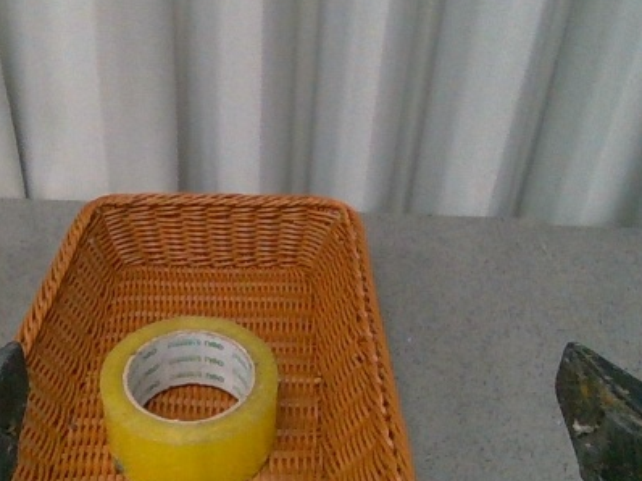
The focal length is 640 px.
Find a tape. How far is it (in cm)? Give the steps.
Pixel: (194, 451)
Endpoints: (104, 408), (276, 408)
Size in the image = 276 − 104 = 172 px
True size ≈ 10.2 cm
Depth = focal length × true size ÷ size in the image = 640 × 10.2 ÷ 172 = 38.0 cm
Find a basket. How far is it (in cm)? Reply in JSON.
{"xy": [212, 242], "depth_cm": 58.9}
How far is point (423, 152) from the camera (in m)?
0.703
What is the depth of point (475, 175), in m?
0.680
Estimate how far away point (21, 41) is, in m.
0.650
